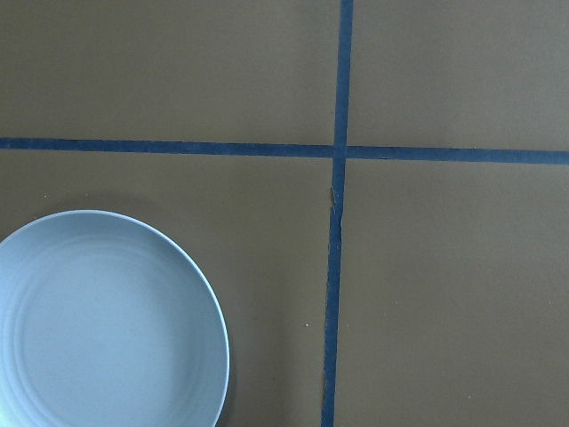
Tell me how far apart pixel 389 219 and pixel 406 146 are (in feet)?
0.20

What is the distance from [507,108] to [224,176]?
232 millimetres

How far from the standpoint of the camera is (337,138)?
33.5 centimetres

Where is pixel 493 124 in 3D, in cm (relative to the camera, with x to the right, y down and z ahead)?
(16.4, -6.9, 32.4)

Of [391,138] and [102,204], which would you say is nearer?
[391,138]

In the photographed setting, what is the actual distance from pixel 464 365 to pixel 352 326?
9.3 centimetres

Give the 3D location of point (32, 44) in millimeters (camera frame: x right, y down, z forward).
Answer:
(-222, -147, 359)

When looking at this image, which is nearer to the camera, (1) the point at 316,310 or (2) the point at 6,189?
(1) the point at 316,310

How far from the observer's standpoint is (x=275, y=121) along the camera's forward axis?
0.34 m

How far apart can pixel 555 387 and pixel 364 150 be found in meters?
0.24

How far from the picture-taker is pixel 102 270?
34.8cm

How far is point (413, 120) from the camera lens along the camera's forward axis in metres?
0.33

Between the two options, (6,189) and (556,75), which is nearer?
(556,75)

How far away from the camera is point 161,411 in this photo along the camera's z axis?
346 millimetres

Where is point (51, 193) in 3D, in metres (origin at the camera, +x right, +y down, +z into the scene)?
(-0.205, -0.016, 0.359)

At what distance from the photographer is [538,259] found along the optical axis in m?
0.32

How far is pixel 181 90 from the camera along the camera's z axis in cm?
34.7

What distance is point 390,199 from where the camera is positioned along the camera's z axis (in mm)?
332

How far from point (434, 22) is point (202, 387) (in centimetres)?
34.9

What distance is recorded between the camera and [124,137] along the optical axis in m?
0.35

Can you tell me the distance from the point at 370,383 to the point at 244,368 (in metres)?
0.10
